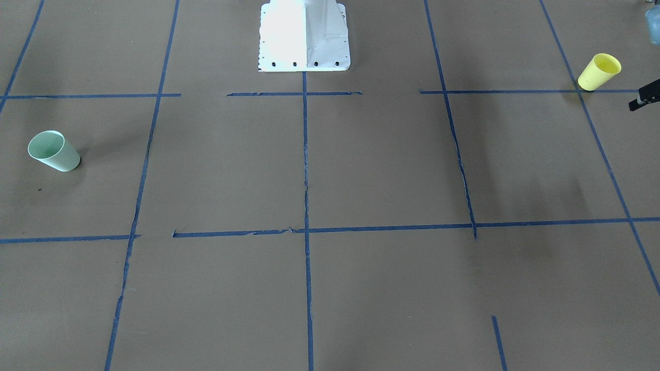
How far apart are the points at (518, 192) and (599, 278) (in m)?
0.256
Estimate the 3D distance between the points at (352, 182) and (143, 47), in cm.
72.7
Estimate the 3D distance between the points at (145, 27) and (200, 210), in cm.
63.0
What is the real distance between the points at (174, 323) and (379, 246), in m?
0.467
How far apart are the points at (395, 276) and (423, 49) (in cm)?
69.1
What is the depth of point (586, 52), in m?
1.106
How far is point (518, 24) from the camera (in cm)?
114.0
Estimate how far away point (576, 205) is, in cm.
88.7
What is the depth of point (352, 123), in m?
0.966
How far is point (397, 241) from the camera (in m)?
0.834
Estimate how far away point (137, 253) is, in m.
0.796
